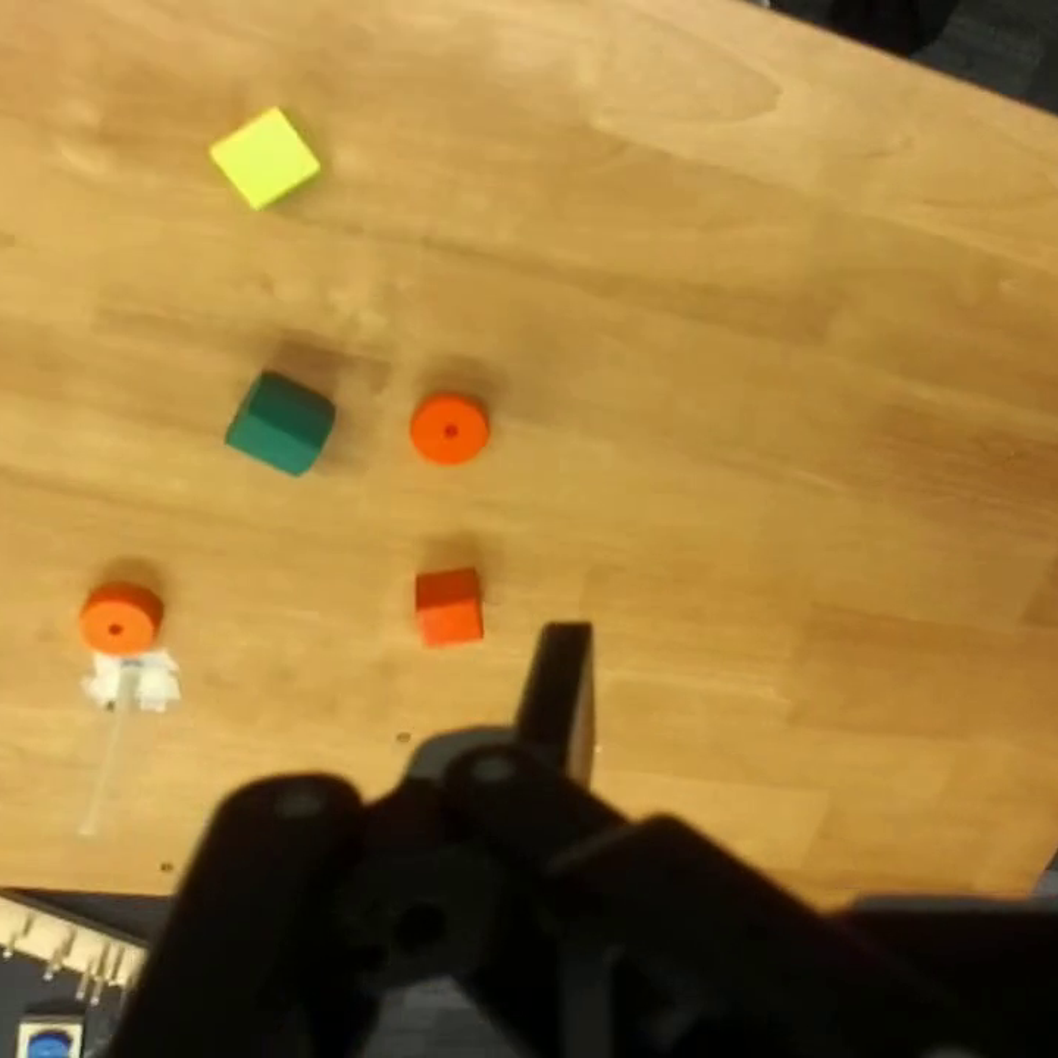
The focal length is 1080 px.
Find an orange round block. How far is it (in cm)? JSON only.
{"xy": [121, 614], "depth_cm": 55.2}
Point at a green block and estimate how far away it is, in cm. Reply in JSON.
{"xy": [284, 416], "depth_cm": 50.0}
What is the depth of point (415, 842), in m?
0.111
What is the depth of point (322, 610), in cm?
59.9
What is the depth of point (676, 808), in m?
0.735
